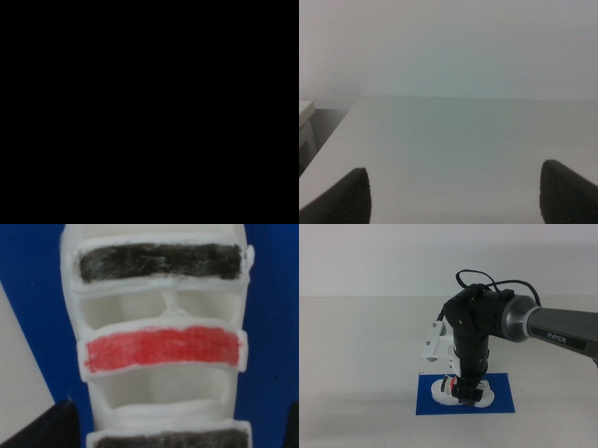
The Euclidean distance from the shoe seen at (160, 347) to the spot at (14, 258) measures 7 cm.
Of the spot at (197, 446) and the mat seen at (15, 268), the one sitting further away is the mat seen at (15, 268).
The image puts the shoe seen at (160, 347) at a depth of 9 cm.
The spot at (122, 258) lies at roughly 9 cm from the camera.
